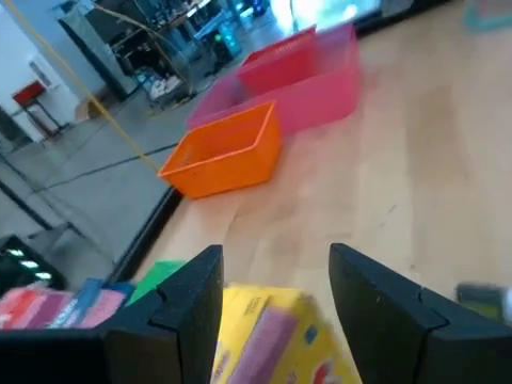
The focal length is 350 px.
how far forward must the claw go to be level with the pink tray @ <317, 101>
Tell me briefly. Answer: 14.2 inches.
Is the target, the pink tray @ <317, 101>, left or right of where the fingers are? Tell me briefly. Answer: Right, as far as I can tell.
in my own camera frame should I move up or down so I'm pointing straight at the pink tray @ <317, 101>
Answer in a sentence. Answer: Shift up.
